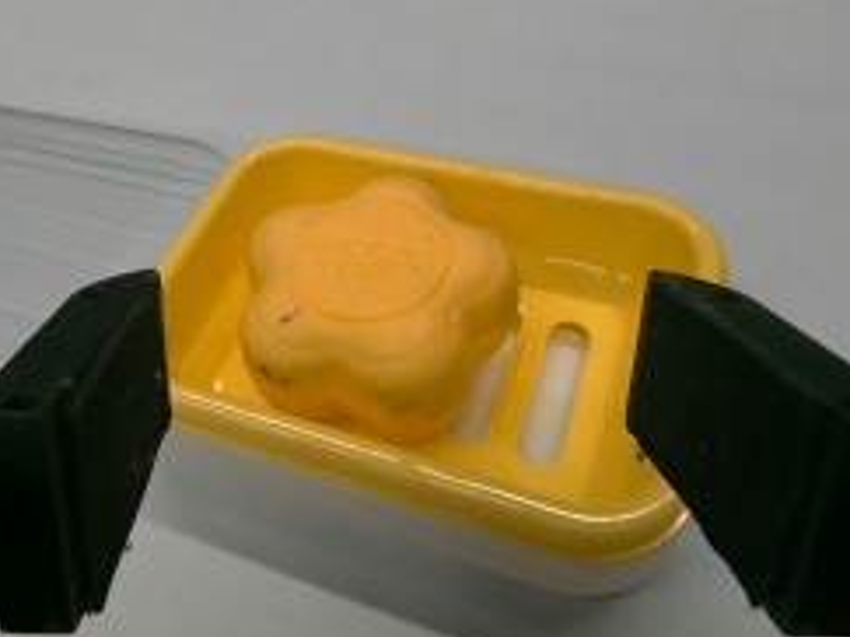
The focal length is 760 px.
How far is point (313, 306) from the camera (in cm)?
16.4
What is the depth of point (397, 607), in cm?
16.6
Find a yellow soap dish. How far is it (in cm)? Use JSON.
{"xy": [624, 250], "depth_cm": 19.1}
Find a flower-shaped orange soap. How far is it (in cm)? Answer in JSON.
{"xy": [379, 299], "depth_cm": 16.2}
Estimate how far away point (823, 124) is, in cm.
24.6
